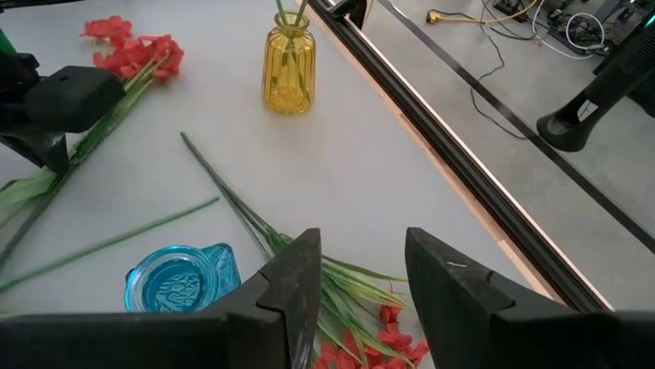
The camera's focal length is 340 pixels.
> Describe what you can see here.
A robot gripper is above a pale tabletop with red artificial flowers, an amber glass vase holding green stems, and a blue glass container, with cables on the grey floor beyond.
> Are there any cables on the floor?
Yes, there are some cables on the floor beside the table.
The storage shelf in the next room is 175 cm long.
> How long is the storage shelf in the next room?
175 cm
> How far is the blue vase @ (x=181, y=275) from where the picture was taken? A rough figure will do. Tell me briefly.
Approximately 0.18 m.
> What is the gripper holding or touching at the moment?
The gripper doesn't appear to be holding anything; its jaws are open above a bunch of red flowers.
